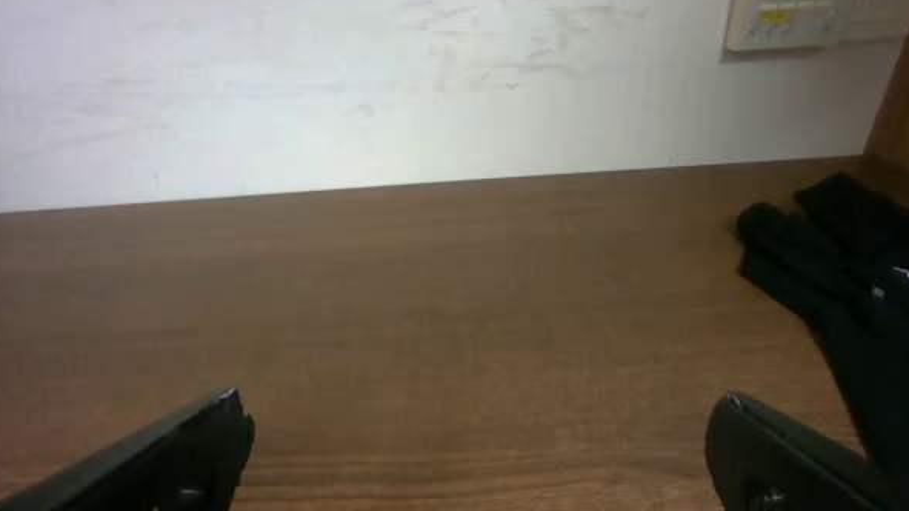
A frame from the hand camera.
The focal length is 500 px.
fingertips to the fabric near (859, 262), forward component along the tool axis only? That'd be 29.0 cm.
The fabric: left or right of the hand? Right, no doubt.
